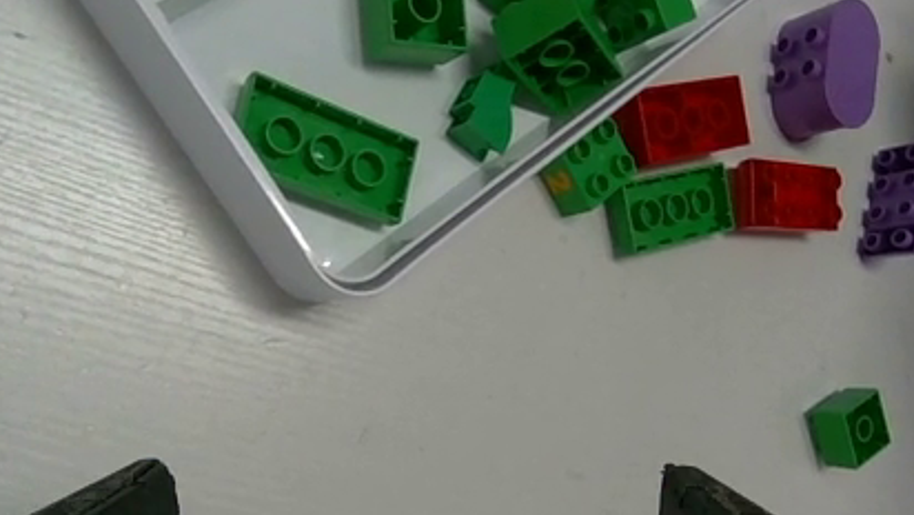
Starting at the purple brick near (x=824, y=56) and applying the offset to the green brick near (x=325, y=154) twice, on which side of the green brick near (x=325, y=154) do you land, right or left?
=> left
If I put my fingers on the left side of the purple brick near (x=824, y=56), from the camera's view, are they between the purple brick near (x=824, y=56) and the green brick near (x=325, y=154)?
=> yes
